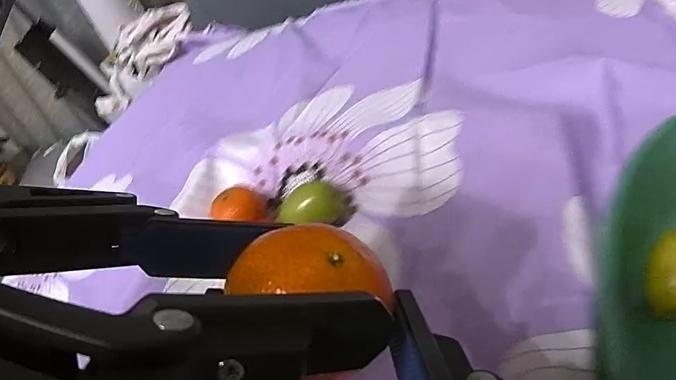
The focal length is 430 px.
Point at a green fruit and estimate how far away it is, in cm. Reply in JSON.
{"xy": [316, 201], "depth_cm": 27.8}
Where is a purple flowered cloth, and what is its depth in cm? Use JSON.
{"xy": [477, 123], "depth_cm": 26.0}
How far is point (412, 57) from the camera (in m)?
0.388
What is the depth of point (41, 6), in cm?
134.0
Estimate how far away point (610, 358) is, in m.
0.101
